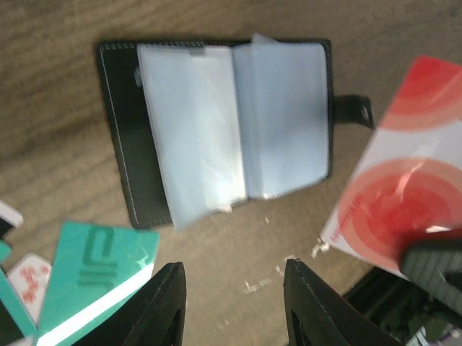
Query: If you cut the photo vertically between the teal card at (103, 263) and the white-and-red card at (29, 277), would the white-and-red card at (29, 277) be on the right-hand piece?
Result: no
Query: If I put my fingers on the left side of the white-and-red card at (29, 277), from the camera's view, are they between the white-and-red card at (29, 277) and the teal card at (103, 263)?
Result: no
